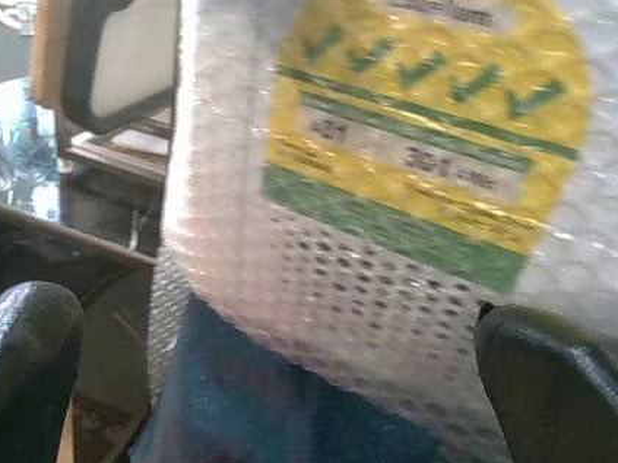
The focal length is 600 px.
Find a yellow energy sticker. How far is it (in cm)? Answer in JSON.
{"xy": [430, 121], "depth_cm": 15.7}
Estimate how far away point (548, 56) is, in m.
0.133
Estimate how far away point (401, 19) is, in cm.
14.9
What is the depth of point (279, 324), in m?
0.229
